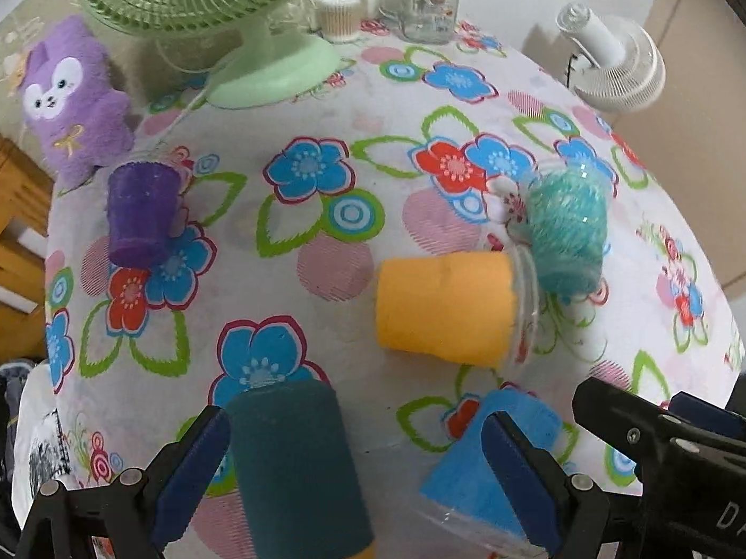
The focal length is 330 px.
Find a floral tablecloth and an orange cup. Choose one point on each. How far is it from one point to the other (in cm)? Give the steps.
Floral tablecloth: at (298, 278), depth ≈ 22.8 cm
Orange cup: at (449, 306), depth ≈ 15.5 cm
Gap across the image ≈ 8.9 cm
Depth gap = 22.8 - 15.5 = 7.3 cm
Total distance = sqrt(gap across the image^2 + depth gap^2) = sqrt(8.9^2 + 7.3^2) = 11.5 cm
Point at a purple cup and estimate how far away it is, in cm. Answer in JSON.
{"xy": [142, 212], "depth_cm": 19.9}
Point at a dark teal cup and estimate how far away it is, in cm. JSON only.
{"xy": [301, 483], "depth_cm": 14.1}
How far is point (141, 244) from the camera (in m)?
0.204
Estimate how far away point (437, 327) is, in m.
0.160
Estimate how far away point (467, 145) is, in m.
0.259
